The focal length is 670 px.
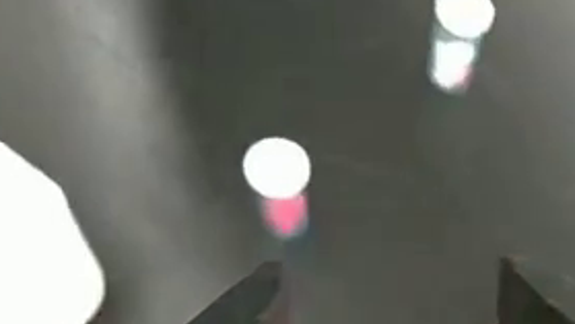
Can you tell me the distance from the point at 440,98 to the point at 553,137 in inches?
2.61

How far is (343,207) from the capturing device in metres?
0.350

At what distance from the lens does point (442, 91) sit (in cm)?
37.9

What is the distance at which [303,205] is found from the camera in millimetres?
346

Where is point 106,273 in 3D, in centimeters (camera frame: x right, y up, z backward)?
(-9.0, -5.6, -34.4)

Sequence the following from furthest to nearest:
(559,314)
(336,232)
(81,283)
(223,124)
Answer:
(223,124)
(336,232)
(81,283)
(559,314)

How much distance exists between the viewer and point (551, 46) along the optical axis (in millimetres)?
388

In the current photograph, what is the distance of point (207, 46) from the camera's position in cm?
40.8

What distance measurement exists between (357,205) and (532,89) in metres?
0.124

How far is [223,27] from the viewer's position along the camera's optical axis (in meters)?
0.414

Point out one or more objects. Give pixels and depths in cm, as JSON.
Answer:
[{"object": "bottle", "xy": [277, 168], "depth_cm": 30.3}]

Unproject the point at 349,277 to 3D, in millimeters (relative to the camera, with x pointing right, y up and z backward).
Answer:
(31, -57, -331)

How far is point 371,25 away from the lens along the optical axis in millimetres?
406

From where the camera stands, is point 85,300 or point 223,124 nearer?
point 85,300

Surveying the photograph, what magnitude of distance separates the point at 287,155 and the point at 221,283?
78mm

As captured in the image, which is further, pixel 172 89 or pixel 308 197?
pixel 172 89

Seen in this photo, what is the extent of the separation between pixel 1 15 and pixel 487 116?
0.303 metres

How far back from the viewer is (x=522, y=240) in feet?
1.091
